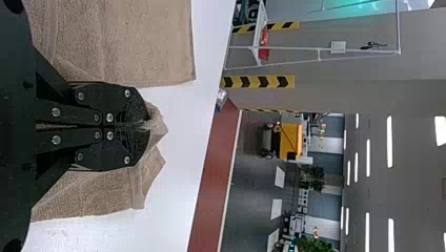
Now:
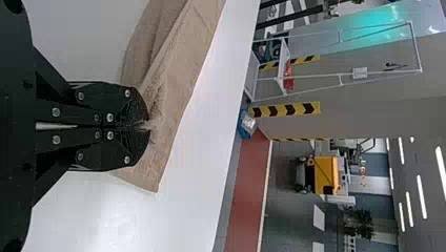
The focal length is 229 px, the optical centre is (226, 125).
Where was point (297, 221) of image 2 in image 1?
[260, 182]
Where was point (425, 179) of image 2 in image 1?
[373, 143]
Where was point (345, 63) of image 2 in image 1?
[324, 34]
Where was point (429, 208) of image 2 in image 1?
[373, 169]
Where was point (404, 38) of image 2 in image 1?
[388, 11]
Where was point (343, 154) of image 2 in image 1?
[306, 118]
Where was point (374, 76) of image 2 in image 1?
[354, 53]
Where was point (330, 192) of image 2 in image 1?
[293, 158]
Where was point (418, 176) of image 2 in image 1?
[368, 140]
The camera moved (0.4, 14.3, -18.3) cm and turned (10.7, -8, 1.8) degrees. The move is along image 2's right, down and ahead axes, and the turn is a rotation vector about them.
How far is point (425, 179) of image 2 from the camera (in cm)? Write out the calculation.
Same point in image 1: (373, 143)
Lens distortion: small
Without the rotation = (373, 143) rotated by (-10.7, 8, -1.8) degrees = (430, 186)
Parallax in y = 186 - 179 = 7 px, too small to triangulate
Estimated depth ≈ 643.2 cm
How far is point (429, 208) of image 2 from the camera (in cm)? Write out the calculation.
Same point in image 1: (373, 169)
Lens distortion: small
Without the rotation = (373, 169) rotated by (-10.7, 8, -1.8) degrees = (436, 217)
Parallax in y = 217 - 208 = 9 px, too small to triangulate
Estimated depth ≈ 618.1 cm
